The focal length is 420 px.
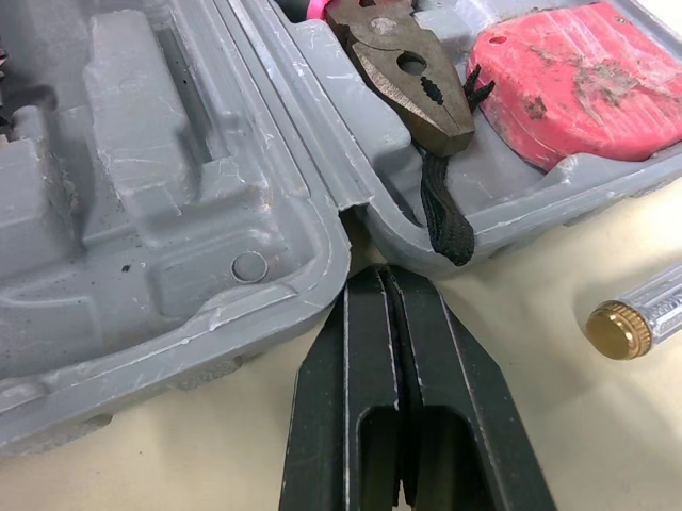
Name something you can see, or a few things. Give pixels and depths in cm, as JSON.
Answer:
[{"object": "pink tape measure", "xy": [575, 73], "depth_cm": 11.0}]

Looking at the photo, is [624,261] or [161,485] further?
[624,261]

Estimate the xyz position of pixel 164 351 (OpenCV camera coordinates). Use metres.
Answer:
(-0.028, 0.015, 0.065)

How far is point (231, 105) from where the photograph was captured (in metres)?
0.097

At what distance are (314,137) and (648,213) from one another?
0.369ft

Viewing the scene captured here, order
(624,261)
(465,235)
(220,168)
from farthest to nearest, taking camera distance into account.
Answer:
(624,261) > (220,168) > (465,235)

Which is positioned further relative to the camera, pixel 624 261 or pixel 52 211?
pixel 624 261

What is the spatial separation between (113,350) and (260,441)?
3.7cm

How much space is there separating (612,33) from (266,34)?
9.9 cm

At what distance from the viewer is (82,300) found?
0.087m

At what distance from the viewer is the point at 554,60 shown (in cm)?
11.2

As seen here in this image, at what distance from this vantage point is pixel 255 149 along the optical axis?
9.4 centimetres

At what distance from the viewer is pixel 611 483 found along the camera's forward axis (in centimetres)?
9.5

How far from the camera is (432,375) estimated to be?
62mm

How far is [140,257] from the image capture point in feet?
0.304

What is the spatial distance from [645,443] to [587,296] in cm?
3.8

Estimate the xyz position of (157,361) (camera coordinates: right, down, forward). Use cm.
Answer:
(-2.9, 1.7, 6.4)

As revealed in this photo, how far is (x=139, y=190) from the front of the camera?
8.4 cm
